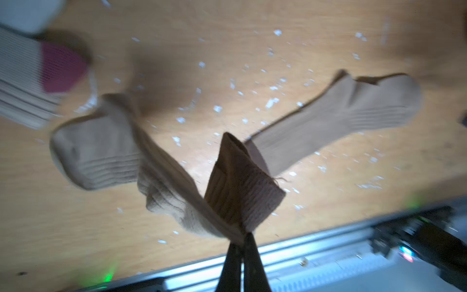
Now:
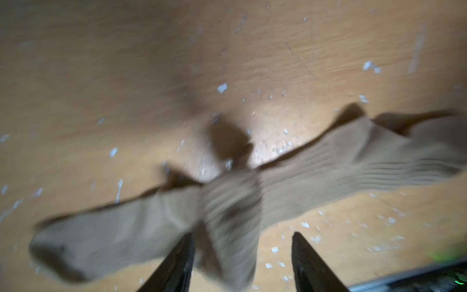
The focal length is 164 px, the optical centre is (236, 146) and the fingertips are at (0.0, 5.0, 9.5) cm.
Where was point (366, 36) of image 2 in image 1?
[358, 17]
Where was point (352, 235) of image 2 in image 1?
[347, 169]
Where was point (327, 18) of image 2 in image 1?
[338, 2]
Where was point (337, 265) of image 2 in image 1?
[335, 199]
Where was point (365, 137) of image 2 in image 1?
[354, 87]
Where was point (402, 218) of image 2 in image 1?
[381, 158]
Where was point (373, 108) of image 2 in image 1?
[356, 72]
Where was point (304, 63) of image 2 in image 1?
[325, 26]
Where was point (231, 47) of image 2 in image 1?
[287, 8]
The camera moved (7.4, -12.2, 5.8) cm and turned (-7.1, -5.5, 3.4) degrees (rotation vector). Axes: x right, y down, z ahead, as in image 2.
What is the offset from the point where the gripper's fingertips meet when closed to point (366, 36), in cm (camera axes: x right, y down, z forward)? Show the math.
Match in image 1: (358, 17)
Lens distortion: small, but non-square pixels can throw off triangulation
Estimated depth ~ 12.5 cm
Right of the camera ~ 9.9 cm
Down from the camera ~ -7.9 cm
From the fingertips = (right, down, depth) - fingertips = (9.9, -7.9, 12.5) - (0.0, 5.0, 9.5) = (9.9, -12.9, 3.0) cm
Would the fingertips close on that exact spot? no
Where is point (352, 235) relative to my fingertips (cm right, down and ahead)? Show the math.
Match in image 1: (347, 169)
Lens distortion: small
Corrected for the turn = (347, 169) rotated by (7.1, 5.5, -3.4) degrees = (371, 142)
Shift in y = 142 - 235 = -93 px
Pixels from centre = 142 - 146 = -4 px
Depth = (focal length * move down - pixels from centre * move ahead) / shift = (164 * (-12.2) - (-4) * 5.8) / (-93) = (-2000.8 - (-23.2)) / (-93) = -1977.6 / (-93) = 21.3 cm
Right of the camera ~ 15.1 cm
Down from the camera ~ 10.8 cm
From the fingertips = (right, down, depth) - fingertips = (15.1, 10.8, 21.3) - (0.0, 5.0, 9.5) = (15.1, 5.8, 11.8) cm
Would the fingertips close on that exact spot? no
